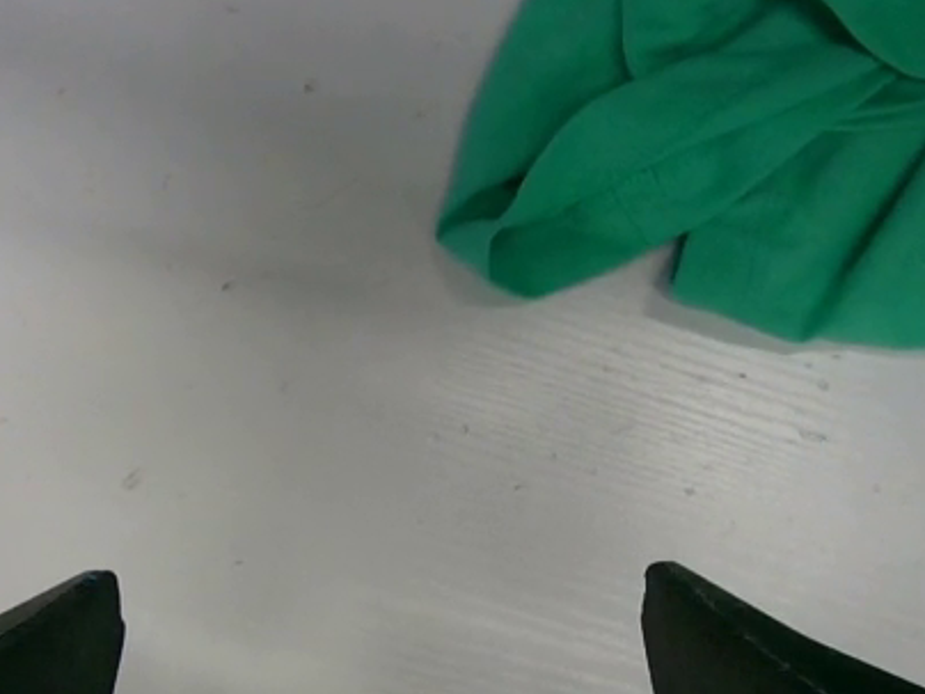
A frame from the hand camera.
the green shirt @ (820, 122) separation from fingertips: 0.178 m
